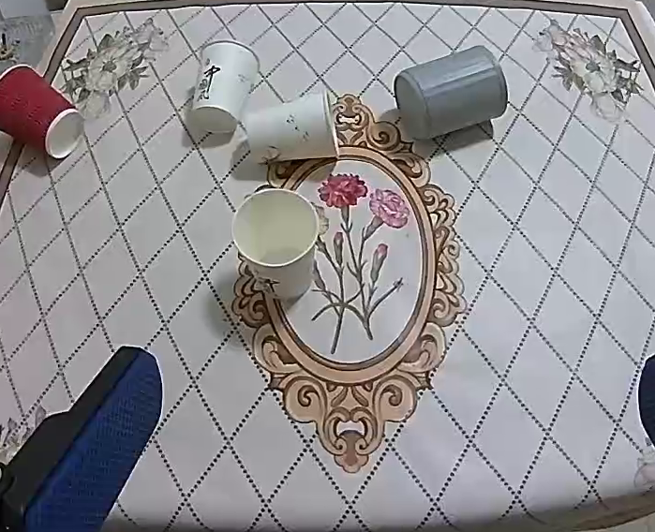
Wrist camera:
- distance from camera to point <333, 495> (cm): 45
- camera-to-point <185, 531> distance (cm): 45
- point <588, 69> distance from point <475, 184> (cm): 27
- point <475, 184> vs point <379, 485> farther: point <475, 184>
